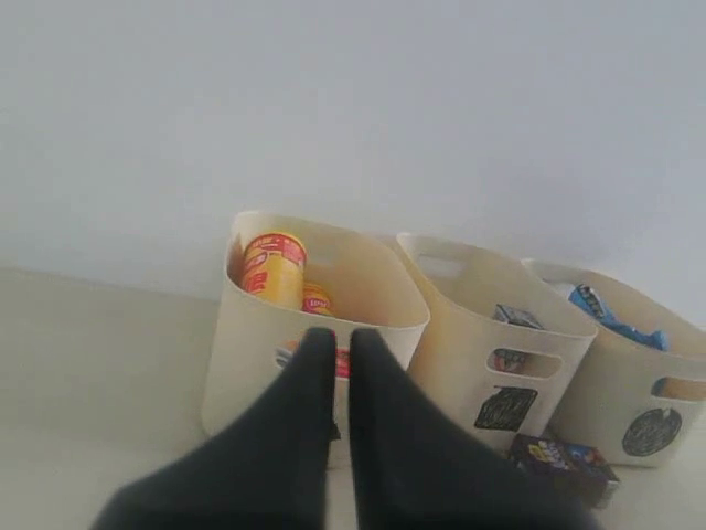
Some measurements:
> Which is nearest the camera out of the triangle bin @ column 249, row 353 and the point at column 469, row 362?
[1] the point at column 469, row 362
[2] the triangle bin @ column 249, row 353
[2]
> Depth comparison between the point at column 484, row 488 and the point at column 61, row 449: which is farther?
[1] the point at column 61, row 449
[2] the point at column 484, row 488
[1]
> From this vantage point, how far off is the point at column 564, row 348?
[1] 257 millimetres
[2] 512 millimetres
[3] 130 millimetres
[2]
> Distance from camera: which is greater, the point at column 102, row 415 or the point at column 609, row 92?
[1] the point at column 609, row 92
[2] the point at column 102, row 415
[1]
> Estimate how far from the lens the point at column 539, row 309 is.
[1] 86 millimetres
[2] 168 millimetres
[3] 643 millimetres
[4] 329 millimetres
[3]
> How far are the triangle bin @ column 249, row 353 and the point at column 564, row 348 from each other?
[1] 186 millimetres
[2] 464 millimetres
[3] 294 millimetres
[3]
